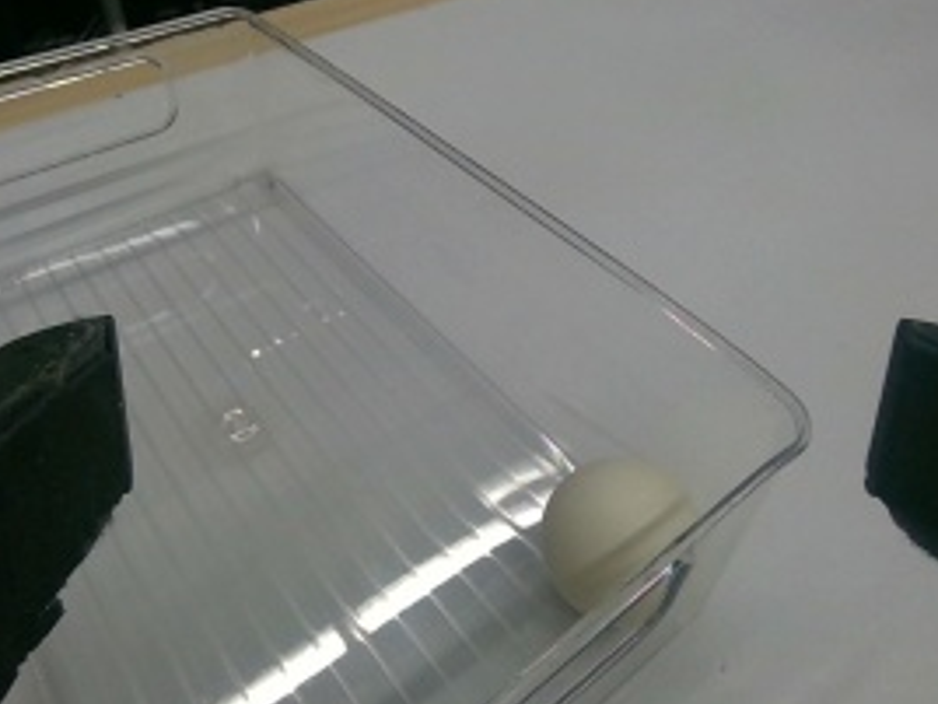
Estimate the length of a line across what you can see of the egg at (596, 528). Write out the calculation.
Actual span ~ 3.6 cm
Endpoints: (549, 569), (664, 471)
Span in pixels = sqrt((664 - 549)**2 + (569 - 471)**2) = 151 px
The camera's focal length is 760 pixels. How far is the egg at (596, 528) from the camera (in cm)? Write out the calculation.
Distance from the camera = focal length * actual span / span in pixels = 760 * 3.6 / 151 = 18.1 cm
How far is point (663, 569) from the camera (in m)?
0.136
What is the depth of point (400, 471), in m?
0.231
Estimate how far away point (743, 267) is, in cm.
30.3
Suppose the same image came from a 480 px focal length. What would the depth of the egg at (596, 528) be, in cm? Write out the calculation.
Distance from the camera = focal length * actual span / span in pixels = 480 * 3.6 / 151 = 11.4 cm
